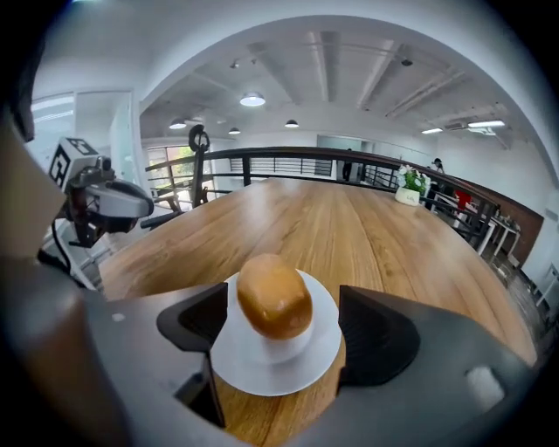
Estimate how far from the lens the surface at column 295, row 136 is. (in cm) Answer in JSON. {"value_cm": 551.6}
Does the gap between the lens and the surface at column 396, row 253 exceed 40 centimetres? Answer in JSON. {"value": false}
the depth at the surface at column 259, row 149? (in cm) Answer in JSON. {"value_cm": 99.8}
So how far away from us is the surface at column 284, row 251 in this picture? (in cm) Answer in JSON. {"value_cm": 23.7}
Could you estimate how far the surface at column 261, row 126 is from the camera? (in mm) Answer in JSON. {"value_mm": 5510}
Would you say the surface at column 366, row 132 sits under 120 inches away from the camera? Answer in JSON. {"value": false}
